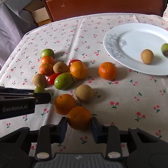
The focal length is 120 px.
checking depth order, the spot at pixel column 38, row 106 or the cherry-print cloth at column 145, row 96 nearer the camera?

the cherry-print cloth at column 145, row 96

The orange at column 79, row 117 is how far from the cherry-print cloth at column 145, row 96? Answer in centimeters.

about 11.3cm

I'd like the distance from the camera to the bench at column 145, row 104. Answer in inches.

about 6.6in

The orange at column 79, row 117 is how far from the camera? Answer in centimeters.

about 13.2cm

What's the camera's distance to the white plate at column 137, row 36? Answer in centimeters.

about 27.5cm

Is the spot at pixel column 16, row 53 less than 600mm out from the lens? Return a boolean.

true

